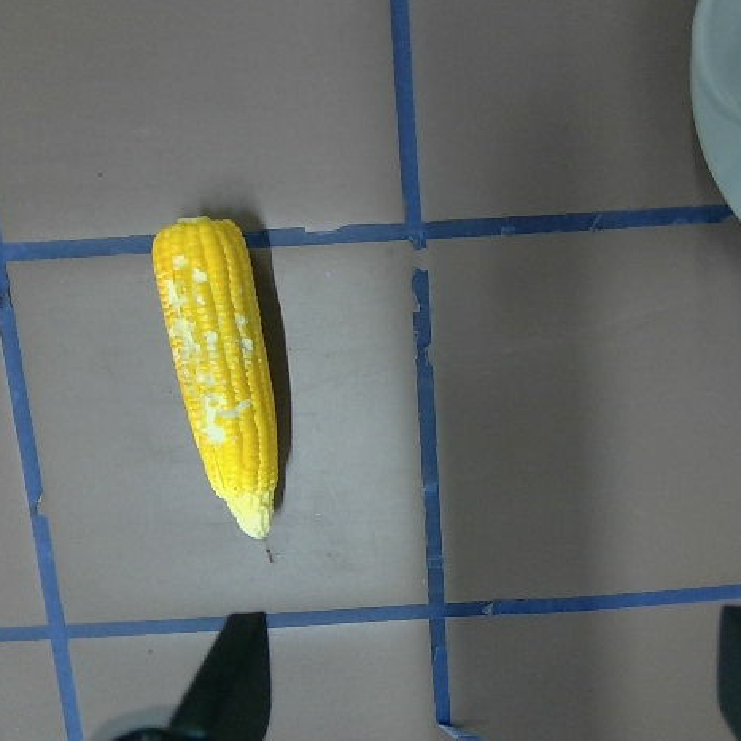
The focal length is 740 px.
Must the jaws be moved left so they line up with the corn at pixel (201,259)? yes
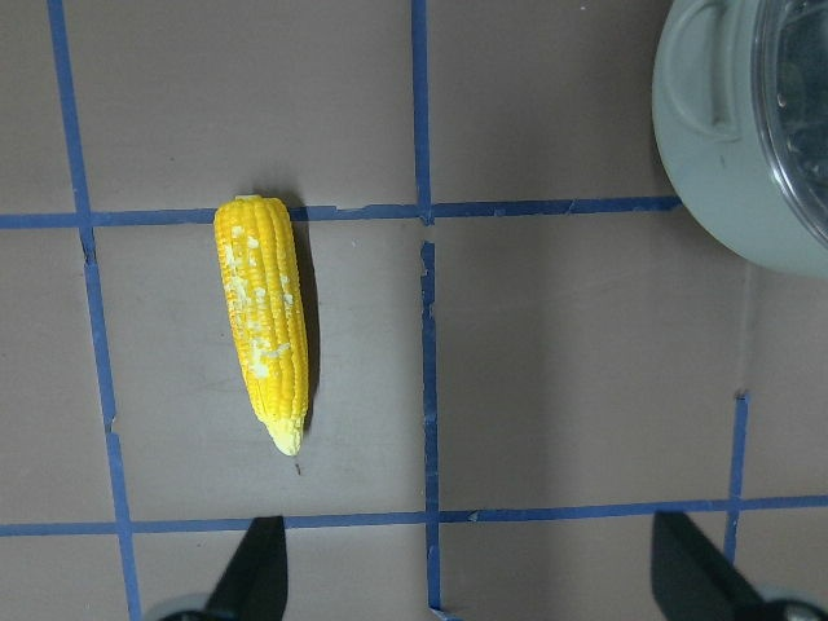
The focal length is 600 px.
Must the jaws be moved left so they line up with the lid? no
